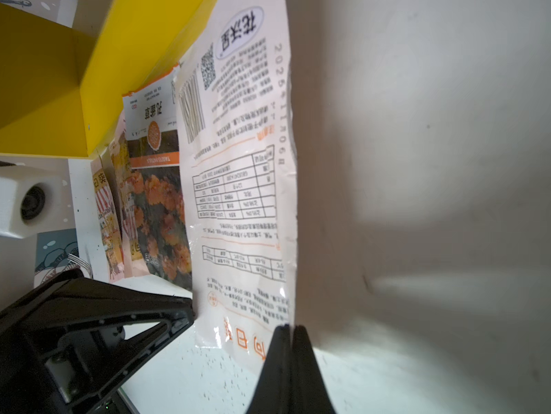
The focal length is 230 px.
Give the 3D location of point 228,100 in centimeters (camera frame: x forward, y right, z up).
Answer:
(10.4, -2.1, 4.4)

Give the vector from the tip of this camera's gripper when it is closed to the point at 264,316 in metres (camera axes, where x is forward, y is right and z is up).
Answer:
(0.012, -0.010, 0.003)

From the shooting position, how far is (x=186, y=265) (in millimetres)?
209

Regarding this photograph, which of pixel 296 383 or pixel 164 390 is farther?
pixel 164 390

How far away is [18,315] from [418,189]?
0.20 metres

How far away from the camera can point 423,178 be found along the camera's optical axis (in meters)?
0.08

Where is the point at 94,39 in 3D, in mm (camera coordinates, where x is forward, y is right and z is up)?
(308, -232, 200)

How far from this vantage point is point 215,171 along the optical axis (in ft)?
0.40

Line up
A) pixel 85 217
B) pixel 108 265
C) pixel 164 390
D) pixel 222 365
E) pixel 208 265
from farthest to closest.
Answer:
pixel 85 217
pixel 108 265
pixel 164 390
pixel 222 365
pixel 208 265

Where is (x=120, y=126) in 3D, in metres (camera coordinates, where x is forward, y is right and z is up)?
(0.285, -0.183, 0.090)

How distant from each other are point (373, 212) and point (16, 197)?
0.561 feet

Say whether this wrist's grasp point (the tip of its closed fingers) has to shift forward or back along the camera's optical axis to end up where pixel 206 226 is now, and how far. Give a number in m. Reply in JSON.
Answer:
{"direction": "forward", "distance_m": 0.047}

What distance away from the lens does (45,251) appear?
0.61 metres

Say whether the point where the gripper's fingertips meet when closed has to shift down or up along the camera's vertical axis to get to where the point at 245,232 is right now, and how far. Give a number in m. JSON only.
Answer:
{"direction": "up", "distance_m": 0.039}

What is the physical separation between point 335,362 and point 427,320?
0.173 feet

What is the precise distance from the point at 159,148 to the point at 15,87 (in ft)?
0.98

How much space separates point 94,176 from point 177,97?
289mm

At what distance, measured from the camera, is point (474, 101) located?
0.07m

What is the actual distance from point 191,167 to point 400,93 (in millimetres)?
117

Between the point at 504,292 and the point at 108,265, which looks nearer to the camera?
the point at 504,292

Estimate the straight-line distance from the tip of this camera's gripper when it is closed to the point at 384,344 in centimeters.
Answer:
4.2

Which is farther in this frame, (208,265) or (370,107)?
(208,265)

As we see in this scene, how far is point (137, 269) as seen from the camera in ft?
0.97

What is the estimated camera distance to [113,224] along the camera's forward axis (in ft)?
1.17

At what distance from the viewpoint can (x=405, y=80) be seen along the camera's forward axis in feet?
0.26

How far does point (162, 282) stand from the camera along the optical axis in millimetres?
254

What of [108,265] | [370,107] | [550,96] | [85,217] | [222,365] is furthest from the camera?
[85,217]
